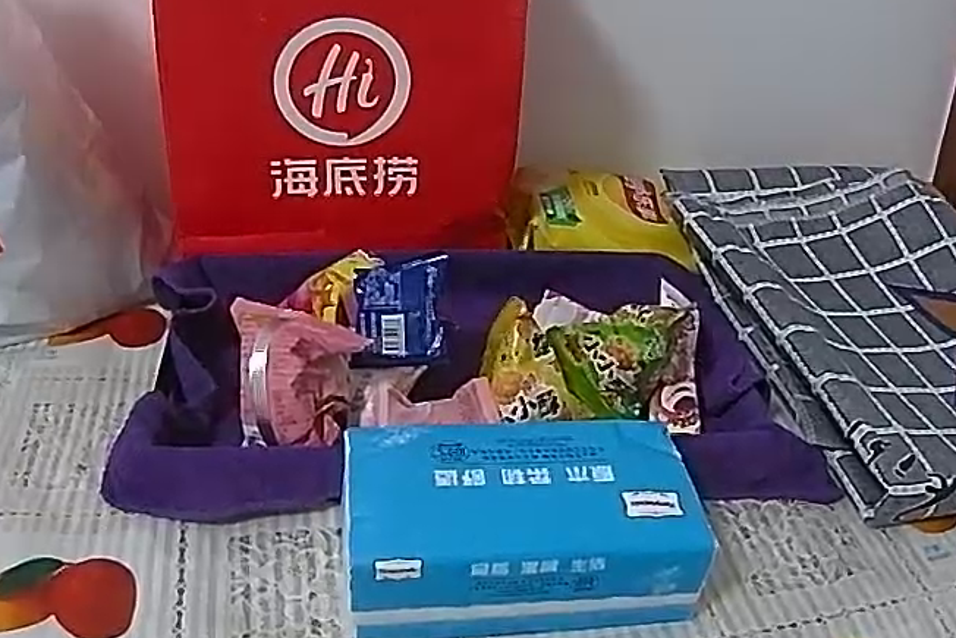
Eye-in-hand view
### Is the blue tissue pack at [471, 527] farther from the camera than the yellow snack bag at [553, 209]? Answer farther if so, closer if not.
closer

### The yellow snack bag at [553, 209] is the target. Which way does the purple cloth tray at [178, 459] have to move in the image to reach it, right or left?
right

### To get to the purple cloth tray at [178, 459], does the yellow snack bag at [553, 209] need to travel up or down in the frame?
down

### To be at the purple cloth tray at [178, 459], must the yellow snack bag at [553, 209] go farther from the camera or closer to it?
closer

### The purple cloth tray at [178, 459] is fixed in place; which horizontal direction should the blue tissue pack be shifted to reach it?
left

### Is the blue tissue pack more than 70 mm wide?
yes

